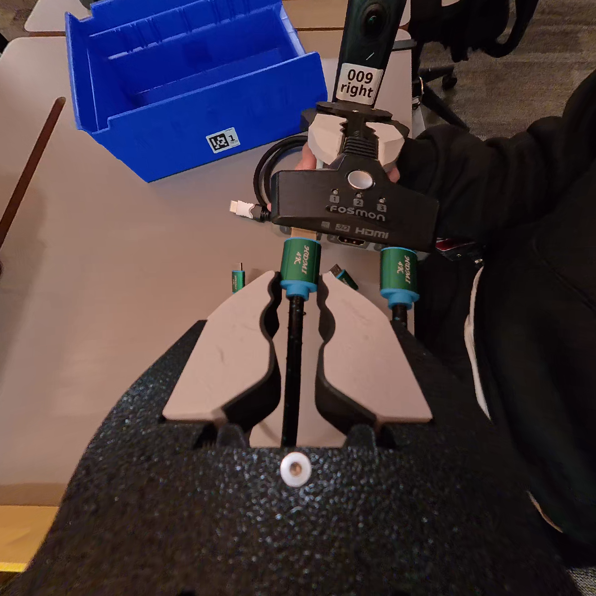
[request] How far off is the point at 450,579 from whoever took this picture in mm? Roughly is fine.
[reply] 37 mm
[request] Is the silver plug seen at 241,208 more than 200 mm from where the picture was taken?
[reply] yes
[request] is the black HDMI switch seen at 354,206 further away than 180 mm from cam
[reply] no
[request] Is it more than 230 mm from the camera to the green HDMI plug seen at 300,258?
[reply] no
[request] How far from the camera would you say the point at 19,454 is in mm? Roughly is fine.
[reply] 288 mm
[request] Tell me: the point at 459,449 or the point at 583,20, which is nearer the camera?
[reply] the point at 459,449
